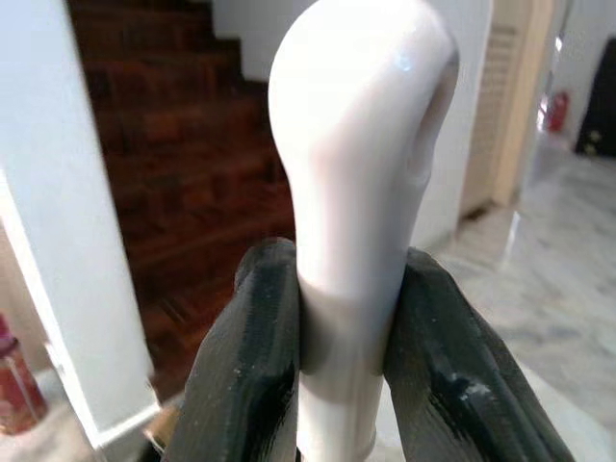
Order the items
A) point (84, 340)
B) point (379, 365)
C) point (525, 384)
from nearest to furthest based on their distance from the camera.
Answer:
point (525, 384) < point (379, 365) < point (84, 340)

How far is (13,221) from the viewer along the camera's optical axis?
25.88 inches

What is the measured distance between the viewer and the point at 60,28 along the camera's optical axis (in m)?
0.596

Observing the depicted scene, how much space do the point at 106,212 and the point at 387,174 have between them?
0.782m

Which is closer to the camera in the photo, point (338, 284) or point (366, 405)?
point (338, 284)

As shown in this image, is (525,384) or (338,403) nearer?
(525,384)

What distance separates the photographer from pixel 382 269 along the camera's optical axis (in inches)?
2.70

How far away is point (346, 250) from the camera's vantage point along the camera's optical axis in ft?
0.215

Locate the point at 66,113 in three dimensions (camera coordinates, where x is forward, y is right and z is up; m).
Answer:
(0.635, -0.402, 0.190)

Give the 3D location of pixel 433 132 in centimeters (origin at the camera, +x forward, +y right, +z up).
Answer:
(6.4, 2.0, 1.6)

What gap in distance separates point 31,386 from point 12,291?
0.259 metres

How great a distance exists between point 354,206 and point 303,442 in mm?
73

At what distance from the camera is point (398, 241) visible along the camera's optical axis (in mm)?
67

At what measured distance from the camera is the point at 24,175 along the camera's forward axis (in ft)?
2.048

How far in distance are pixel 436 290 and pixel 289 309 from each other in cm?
2.6

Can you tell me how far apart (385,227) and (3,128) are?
0.725 meters

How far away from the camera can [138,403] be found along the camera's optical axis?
2.982 feet

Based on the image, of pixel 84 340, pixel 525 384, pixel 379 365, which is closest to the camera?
pixel 525 384

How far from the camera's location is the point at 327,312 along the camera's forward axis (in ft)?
0.236

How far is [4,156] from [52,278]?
0.749 feet

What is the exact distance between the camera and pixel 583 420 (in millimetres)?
986

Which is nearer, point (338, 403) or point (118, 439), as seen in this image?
point (338, 403)

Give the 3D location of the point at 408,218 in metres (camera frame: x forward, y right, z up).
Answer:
(0.066, 0.016, 0.002)
